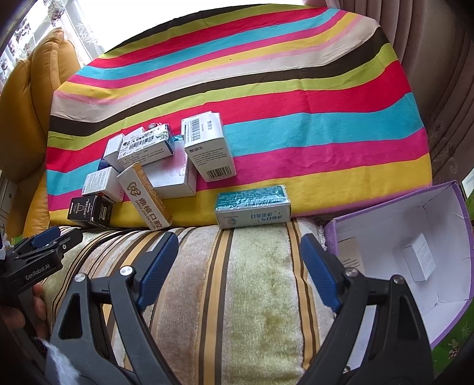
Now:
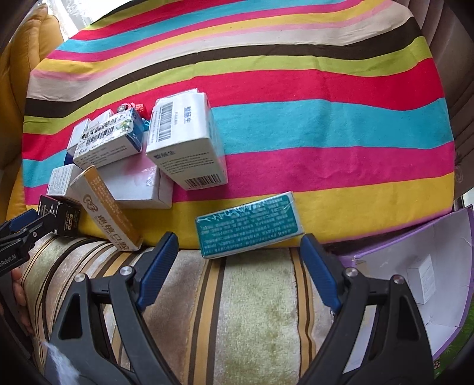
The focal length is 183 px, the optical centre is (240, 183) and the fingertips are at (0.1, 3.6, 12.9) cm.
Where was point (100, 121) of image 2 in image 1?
[135, 134]
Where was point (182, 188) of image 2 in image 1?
[204, 179]
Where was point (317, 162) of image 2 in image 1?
[300, 156]
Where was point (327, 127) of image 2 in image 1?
[307, 132]
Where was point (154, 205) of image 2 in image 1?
[182, 193]
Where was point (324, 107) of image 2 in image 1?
[304, 118]
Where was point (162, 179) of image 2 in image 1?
[190, 172]
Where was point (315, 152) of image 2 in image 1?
[298, 150]
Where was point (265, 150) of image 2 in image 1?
[261, 151]
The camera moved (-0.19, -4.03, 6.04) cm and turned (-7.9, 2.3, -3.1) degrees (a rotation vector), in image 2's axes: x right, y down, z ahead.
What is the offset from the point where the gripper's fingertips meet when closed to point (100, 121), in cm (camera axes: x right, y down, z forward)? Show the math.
Same point in image 1: (135, 134)
Lens distortion: too large to triangulate
Estimated depth ≈ 15.3 cm
Right of the camera ≈ -15.9 cm
Down from the camera ≈ -7.1 cm
From the fingertips = (right, down, depth) - fingertips = (-15.9, -7.1, 15.3) - (0.1, 3.6, 12.9) = (-16.0, -10.7, 2.4) cm
Between the fingers? no
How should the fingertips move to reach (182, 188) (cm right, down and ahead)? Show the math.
Same point in image 1: (204, 179)
Lens distortion: small
Without the rotation = (204, 179) rotated by (7.9, -2.3, 3.1) degrees = (197, 151)
Disparity in y = 151 - 188 = -37 px
Pixels from centre = 151 - 183 = -32 px
Depth = (focal length × move down - pixels from centre × move ahead) / disparity = (183 × (-4.03) - (-32) × 6.04) / (-37) = (-737.49 - (-193.28)) / (-37) = -544.21 / (-37) = 14.7 cm
Right of the camera = (x - centre x) × depth / focal length = (182 - 240) × 14.7 / 183 = -4.7 cm
Down from the camera = (y - centre y) × depth / focal length = (188 - 183) × 14.7 / 183 = 0.4 cm
From the fingertips = (right, down, depth) - fingertips = (-4.7, 0.4, 14.7) - (0.1, 3.6, 12.9) = (-4.8, -3.2, 1.8) cm
Between the fingers? no
